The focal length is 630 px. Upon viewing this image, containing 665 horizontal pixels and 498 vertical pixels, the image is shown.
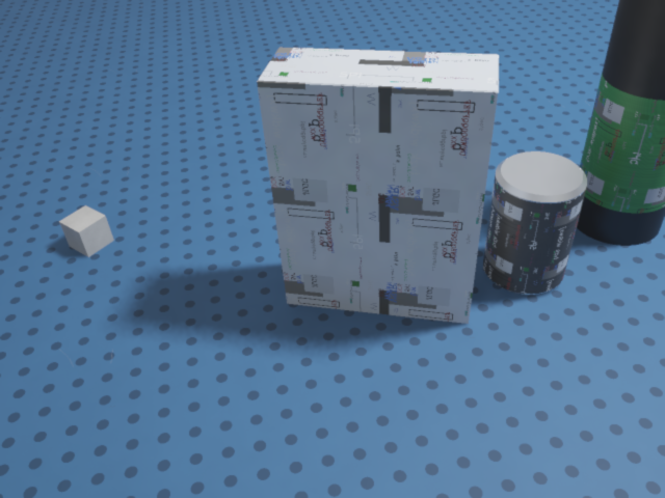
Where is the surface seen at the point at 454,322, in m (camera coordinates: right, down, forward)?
(0.106, 0.064, 0.551)

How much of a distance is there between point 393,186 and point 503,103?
1.464 ft

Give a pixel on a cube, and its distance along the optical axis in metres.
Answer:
[86,230], 0.632 metres

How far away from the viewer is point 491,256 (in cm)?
57.0

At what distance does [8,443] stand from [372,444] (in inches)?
10.84

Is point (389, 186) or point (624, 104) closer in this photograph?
point (389, 186)

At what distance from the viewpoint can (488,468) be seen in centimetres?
44.5

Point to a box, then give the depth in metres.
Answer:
(379, 175), 0.469 metres

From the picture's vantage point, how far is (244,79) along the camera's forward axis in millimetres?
948

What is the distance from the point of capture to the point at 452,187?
46.3cm

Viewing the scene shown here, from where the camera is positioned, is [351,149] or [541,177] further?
[541,177]

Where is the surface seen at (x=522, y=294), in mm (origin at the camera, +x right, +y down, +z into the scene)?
(171, 41, 571)

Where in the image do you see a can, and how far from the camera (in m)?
(532,221), 0.517 m

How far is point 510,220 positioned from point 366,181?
0.137 meters

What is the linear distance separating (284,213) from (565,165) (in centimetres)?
24.0

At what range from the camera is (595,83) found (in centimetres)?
88.1

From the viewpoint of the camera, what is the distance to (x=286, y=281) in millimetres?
561

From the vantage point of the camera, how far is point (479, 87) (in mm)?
414

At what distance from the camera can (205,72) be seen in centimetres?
97.4
